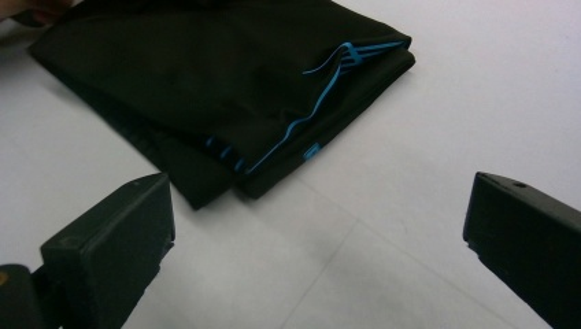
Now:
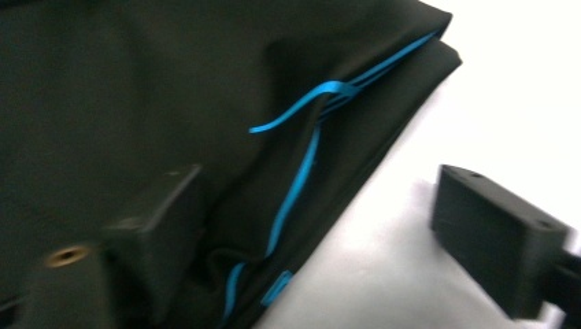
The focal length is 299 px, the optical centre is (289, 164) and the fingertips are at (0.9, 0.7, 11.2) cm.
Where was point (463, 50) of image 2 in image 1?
[417, 58]
